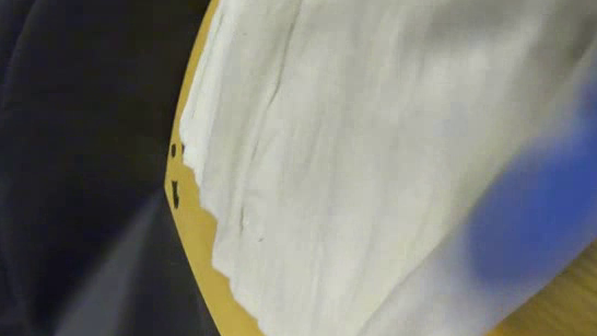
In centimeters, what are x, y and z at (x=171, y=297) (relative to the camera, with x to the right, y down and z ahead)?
(-24.6, 25.6, 57.8)

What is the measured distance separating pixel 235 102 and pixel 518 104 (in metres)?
0.230

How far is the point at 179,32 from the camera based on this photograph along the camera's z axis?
51.4 cm

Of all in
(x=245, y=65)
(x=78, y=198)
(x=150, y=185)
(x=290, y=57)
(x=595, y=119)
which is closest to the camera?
(x=595, y=119)

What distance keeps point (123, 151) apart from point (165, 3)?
27.4 centimetres

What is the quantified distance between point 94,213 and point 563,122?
623mm

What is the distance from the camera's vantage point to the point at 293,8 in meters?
0.221

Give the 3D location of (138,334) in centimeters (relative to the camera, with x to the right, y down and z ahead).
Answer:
(-30.8, 31.9, 52.2)

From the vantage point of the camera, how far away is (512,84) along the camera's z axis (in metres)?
0.088

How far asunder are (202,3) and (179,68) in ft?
0.422

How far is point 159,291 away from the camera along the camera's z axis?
22.52 inches

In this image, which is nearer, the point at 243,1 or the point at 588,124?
the point at 588,124

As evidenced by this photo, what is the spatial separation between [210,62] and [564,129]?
1.191 ft

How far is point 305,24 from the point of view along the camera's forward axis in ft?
0.679

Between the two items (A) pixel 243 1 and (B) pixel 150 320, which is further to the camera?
(B) pixel 150 320

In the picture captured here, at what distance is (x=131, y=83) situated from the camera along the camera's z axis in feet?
1.637

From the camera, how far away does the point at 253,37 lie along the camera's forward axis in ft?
0.877

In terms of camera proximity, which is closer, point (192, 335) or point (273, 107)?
point (273, 107)

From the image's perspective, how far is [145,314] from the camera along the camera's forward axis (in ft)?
1.786

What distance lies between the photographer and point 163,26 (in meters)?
0.488

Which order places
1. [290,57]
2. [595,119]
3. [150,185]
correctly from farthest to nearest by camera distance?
[150,185] → [290,57] → [595,119]

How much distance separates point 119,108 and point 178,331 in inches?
17.52

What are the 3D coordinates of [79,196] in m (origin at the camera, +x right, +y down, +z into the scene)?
(-0.364, 0.035, 0.495)
